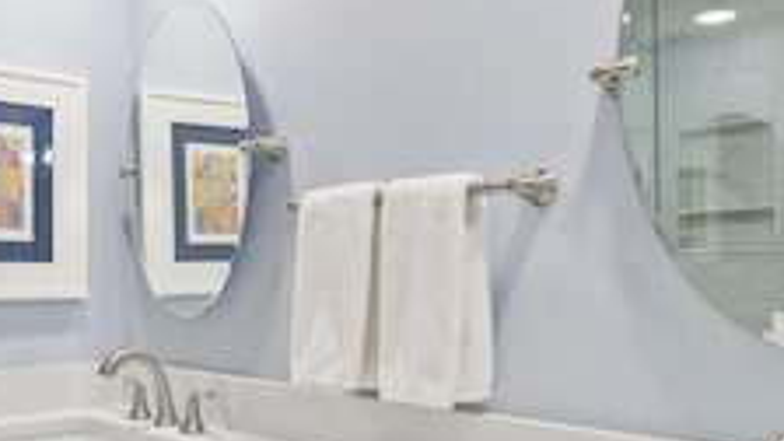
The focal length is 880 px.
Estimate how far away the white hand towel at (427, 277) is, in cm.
131.4
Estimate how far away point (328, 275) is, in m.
1.461
